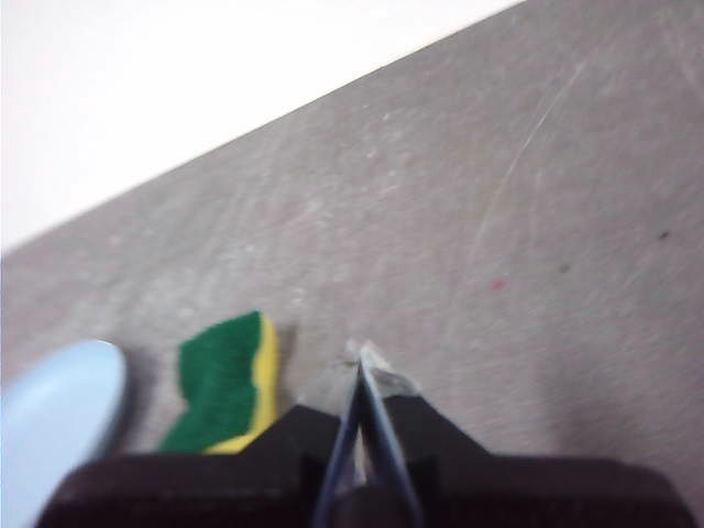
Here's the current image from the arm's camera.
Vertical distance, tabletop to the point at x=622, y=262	0.000m.
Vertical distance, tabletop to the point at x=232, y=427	0.032m.
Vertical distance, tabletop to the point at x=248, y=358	0.033m.
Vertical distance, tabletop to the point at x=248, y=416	0.031m.
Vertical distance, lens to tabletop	0.208m.
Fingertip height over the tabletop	0.116m.
